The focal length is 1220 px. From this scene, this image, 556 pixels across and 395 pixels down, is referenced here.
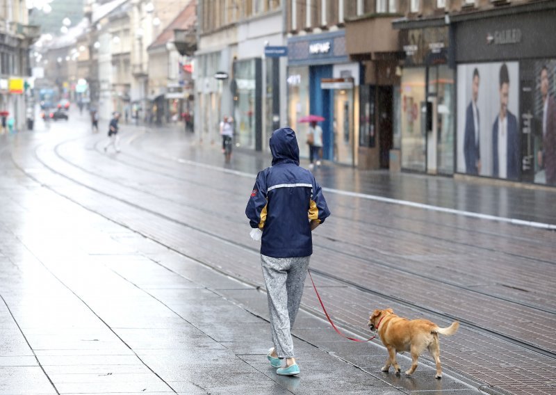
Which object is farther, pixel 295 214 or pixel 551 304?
pixel 551 304

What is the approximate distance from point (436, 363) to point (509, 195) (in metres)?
18.5

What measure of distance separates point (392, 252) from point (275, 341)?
26.9ft

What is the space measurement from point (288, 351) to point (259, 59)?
143 feet

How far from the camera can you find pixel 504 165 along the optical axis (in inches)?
1163

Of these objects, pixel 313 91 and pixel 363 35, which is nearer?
pixel 363 35

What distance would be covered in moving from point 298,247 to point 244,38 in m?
46.1

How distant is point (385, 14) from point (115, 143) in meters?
23.5

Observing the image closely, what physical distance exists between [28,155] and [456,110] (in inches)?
849

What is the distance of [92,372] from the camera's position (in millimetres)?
8422

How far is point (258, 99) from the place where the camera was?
52.4 meters

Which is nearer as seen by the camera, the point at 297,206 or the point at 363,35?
the point at 297,206

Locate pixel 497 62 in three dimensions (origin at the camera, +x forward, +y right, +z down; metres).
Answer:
(29.61, 5.30, -3.27)

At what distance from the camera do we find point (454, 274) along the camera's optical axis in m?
14.2

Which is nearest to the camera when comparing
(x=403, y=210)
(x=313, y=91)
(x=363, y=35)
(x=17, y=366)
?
(x=17, y=366)

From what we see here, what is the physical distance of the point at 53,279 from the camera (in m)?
13.2

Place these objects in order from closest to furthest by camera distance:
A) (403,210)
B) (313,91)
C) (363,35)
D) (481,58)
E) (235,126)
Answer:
(403,210), (481,58), (363,35), (313,91), (235,126)

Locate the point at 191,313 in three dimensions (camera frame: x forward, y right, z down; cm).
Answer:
(1112, -79, 105)

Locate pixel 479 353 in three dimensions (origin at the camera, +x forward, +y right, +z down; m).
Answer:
(9.55, 1.57, 1.22)

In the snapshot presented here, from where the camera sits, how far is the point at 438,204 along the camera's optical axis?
2444 cm

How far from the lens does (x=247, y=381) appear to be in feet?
27.2

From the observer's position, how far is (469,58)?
31.0 m

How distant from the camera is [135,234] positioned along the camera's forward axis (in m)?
18.5
